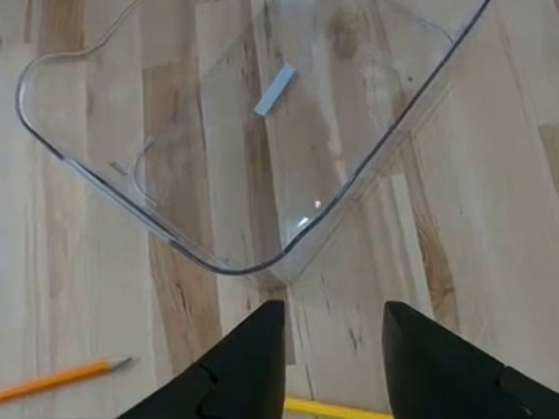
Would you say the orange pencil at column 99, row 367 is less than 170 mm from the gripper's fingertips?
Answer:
no
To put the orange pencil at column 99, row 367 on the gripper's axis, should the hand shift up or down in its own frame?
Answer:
down
